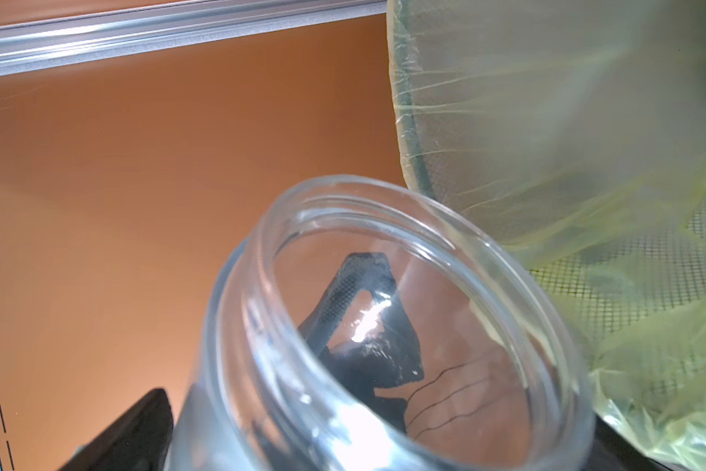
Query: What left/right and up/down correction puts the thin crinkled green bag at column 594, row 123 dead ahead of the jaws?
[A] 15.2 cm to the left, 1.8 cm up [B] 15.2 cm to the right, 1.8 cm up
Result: B
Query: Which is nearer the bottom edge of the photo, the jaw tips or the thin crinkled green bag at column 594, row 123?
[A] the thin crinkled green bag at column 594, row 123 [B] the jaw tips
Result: B
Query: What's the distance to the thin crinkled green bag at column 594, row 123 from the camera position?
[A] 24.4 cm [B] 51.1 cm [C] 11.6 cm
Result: A
